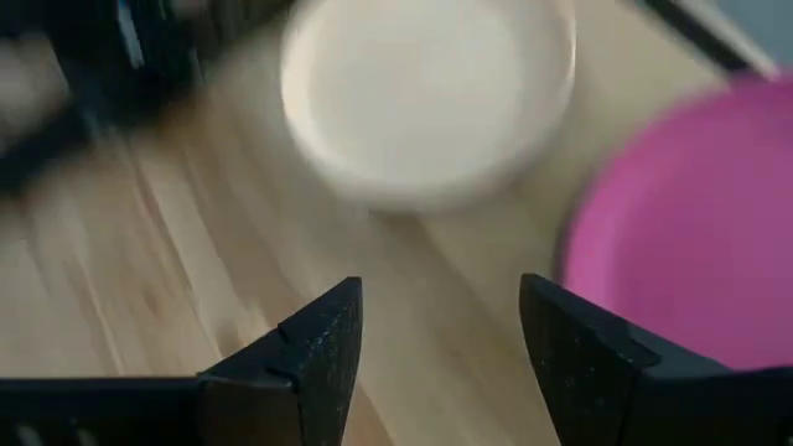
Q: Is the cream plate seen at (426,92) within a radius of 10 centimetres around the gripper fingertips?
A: No
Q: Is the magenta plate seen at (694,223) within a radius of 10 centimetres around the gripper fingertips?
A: No
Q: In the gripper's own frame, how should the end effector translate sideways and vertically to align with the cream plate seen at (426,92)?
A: Right by 0.5 centimetres, up by 4.4 centimetres
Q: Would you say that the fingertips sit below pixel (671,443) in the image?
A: No
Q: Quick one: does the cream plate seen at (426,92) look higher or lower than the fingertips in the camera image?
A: Higher
